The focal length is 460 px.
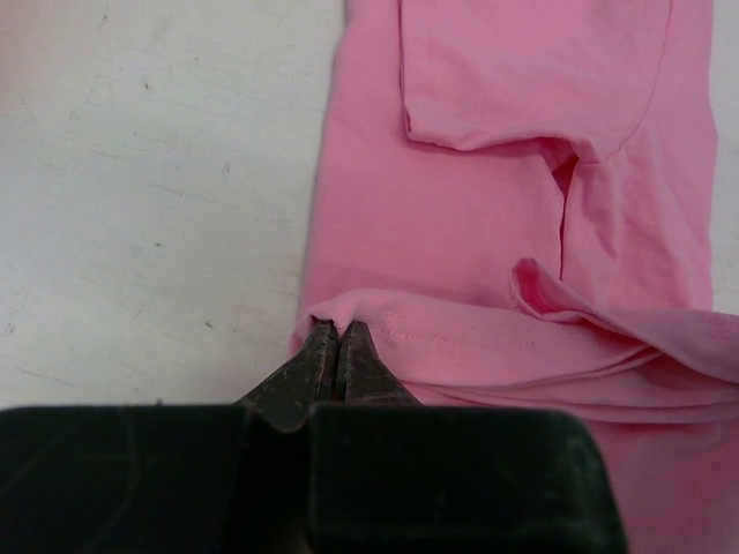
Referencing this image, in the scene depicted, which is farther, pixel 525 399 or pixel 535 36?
pixel 535 36

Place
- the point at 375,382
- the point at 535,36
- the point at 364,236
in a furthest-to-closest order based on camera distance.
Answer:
the point at 535,36, the point at 364,236, the point at 375,382

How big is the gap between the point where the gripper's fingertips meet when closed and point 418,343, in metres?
0.046

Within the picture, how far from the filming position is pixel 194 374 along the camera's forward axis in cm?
21.1

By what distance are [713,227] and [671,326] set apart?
13.6cm

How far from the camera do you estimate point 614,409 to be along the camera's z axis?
19.2cm

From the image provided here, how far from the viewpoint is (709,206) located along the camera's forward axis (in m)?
0.250

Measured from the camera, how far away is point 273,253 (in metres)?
0.228

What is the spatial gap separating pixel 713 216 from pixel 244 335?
0.277 m

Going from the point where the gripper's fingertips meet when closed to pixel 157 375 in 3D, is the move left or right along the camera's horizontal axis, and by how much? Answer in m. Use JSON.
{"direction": "left", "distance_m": 0.089}

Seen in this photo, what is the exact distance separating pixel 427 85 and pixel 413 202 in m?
0.071

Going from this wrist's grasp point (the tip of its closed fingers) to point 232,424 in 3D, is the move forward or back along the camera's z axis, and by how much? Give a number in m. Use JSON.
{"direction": "back", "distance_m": 0.111}

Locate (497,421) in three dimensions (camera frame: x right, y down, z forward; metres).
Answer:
(0.010, 0.011, 0.034)

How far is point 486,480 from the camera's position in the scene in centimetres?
3.1

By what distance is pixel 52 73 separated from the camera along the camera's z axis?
0.778 ft

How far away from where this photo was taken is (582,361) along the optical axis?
0.184 m

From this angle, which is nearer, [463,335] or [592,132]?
[463,335]

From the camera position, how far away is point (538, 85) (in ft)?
0.858

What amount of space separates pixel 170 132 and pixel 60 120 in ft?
0.182

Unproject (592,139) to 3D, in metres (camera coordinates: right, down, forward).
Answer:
(0.118, -0.073, 0.229)

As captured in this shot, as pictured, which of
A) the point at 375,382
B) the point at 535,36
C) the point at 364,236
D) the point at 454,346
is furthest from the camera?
the point at 535,36

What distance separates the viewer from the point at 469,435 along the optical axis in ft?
0.109

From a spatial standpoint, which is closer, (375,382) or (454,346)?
(375,382)

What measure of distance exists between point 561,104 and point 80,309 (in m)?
0.275

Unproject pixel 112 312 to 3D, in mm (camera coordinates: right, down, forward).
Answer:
(-117, 15, 213)

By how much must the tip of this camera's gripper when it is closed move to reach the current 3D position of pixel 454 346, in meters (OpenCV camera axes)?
(0.044, 0.010, 0.037)

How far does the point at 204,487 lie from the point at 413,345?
0.509 ft
